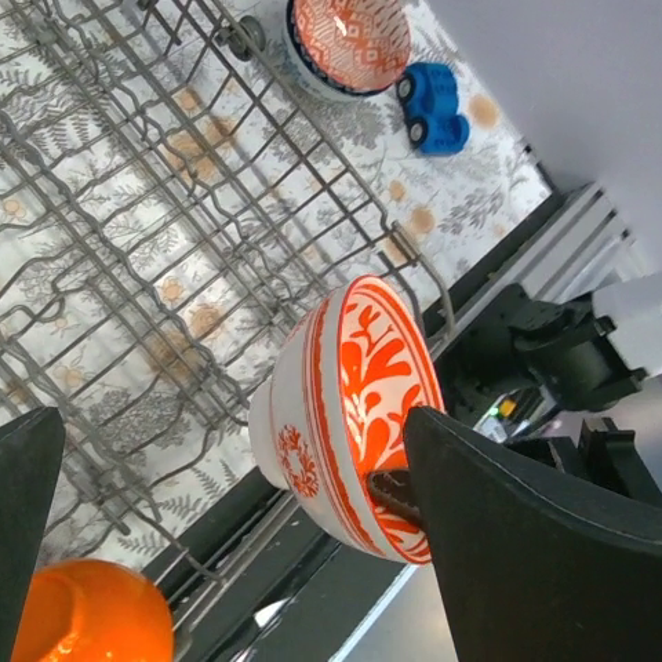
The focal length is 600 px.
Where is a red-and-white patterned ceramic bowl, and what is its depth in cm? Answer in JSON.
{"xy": [326, 414], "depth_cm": 20.7}
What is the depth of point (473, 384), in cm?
56.2
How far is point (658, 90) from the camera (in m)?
0.621
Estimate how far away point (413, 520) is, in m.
0.237
